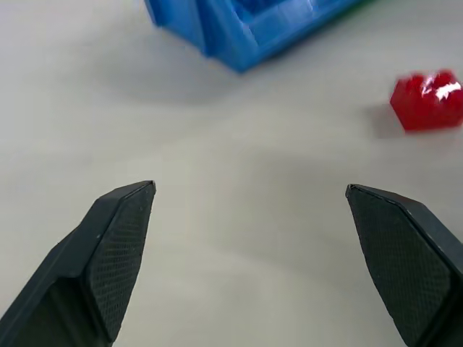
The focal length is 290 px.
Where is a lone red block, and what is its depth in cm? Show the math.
Pixel: (427, 100)
Opposite edges: (424, 74), (429, 130)
Span in pixels = √((429 − 424)² + (130 − 74)²) = 56 px
True span ≈ 3.5 cm
Depth = focal length × true span ÷ span in pixels = 290 × 3.5 ÷ 56 = 18.1 cm
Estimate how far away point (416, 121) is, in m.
0.171
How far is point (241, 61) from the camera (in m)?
0.218
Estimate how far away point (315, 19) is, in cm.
21.1
